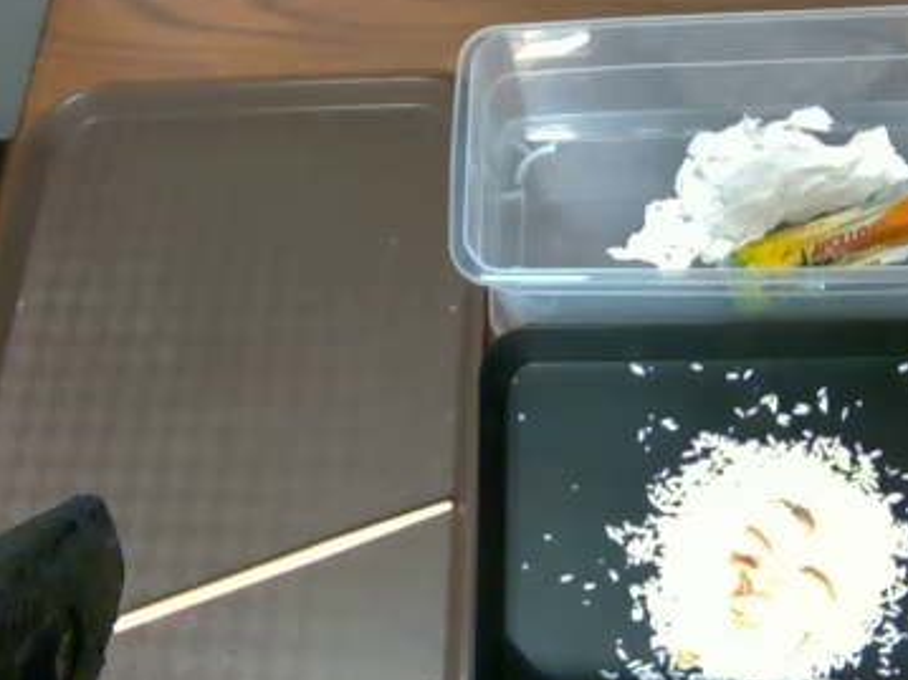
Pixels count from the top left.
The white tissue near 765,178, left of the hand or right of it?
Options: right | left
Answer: right
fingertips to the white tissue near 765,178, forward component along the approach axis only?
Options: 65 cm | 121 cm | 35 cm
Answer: 35 cm
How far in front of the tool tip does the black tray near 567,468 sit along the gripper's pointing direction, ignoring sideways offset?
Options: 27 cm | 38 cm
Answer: 27 cm
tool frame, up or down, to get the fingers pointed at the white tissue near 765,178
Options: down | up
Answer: down
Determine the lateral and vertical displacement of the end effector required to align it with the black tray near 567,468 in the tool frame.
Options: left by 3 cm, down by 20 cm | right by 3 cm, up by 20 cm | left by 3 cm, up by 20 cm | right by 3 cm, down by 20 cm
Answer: right by 3 cm, down by 20 cm
